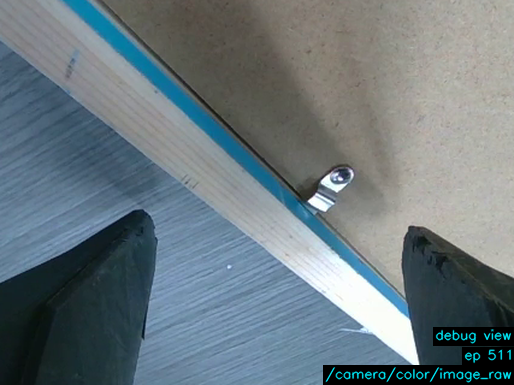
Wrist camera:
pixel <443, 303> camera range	109mm
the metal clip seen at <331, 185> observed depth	151mm
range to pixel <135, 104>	112mm
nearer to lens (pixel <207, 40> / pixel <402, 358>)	pixel <207, 40>
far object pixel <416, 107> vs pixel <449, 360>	pixel <416, 107>
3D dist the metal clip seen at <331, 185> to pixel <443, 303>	52mm
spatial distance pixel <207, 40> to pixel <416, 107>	58mm
